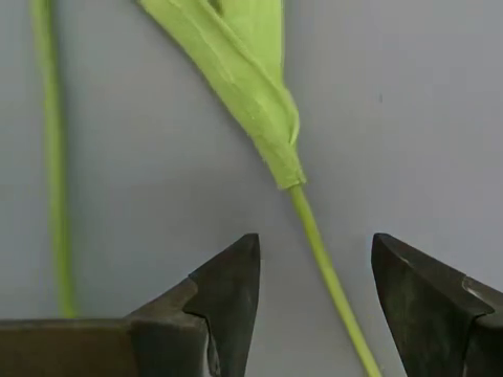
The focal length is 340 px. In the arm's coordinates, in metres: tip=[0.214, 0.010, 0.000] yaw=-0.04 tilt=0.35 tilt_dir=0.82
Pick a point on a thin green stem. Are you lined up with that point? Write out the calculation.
Thin green stem: pixel (322, 260)
Going straight down, the gripper lands at: (310, 246)
Gap right in the picture ≈ 0.004 m
Gap up in the picture ≈ -0.006 m
Picture right, in the arm's axes = (cos(yaw), sin(yaw)) = (cos(-0.04), sin(-0.04)) = (0.999, -0.040)
Picture up, in the arm's axes = (-sin(yaw), cos(yaw)) = (0.040, 0.999)
Move = gap right × picture right + gap up × picture up = 0.004 × (0.999, -0.040) + (-0.006) × (0.040, 0.999) = (0.004, -0.006) m
Target = tip + move = (0.214, 0.010) + (0.004, -0.006) = (0.218, 0.004) m
Length of the move = √(0.004² + (-0.006)²) = 0.007 m
Lined up (within 0.02 m)? 0.007 < 0.02, so yes
